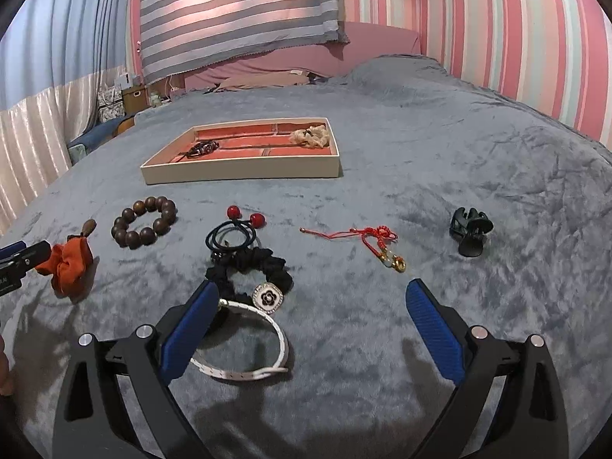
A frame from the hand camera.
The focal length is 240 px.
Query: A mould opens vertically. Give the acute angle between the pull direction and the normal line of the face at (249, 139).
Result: 2 deg
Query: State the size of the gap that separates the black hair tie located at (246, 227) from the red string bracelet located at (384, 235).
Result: 4.5 centimeters
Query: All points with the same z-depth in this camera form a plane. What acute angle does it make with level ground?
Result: 50 deg
